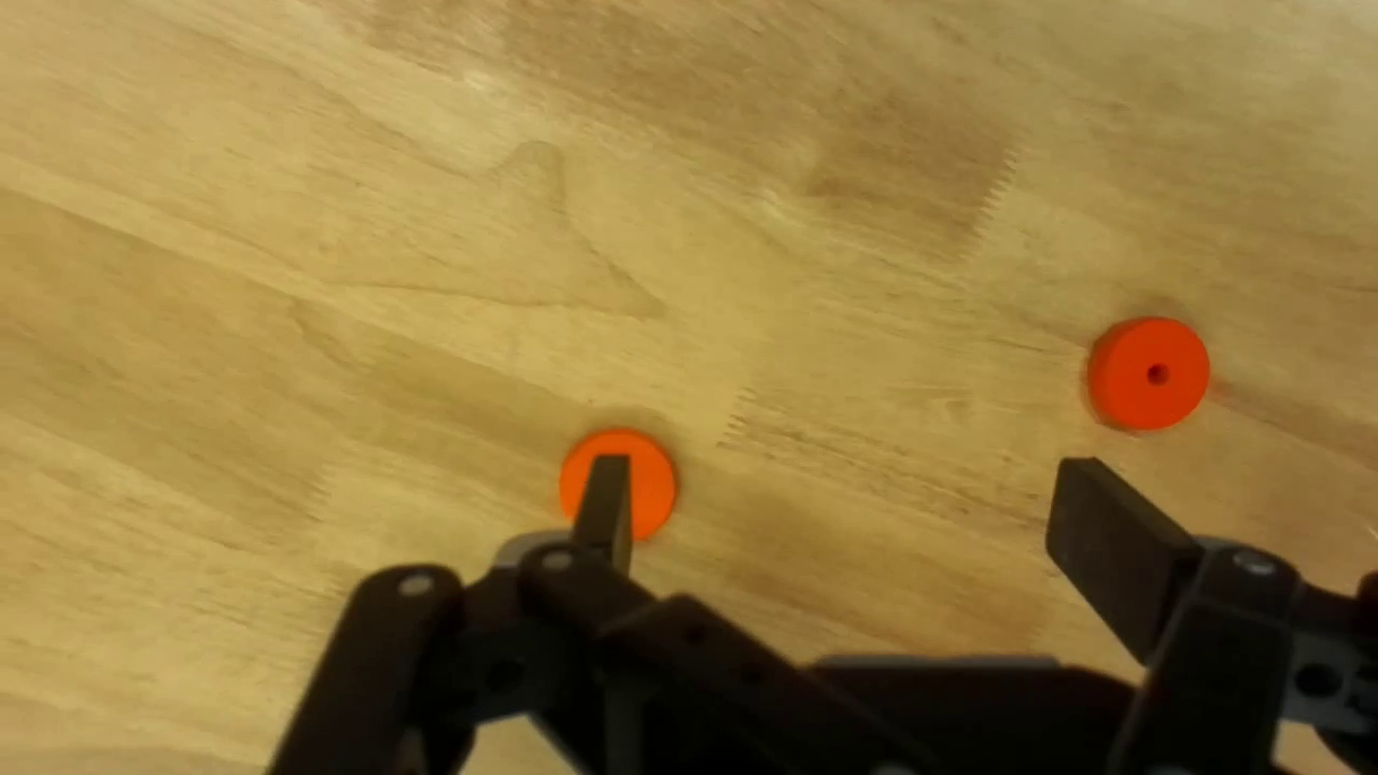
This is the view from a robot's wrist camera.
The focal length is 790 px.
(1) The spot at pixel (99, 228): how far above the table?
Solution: Its height is 0 millimetres.
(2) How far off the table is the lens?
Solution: The camera is at 249 millimetres.
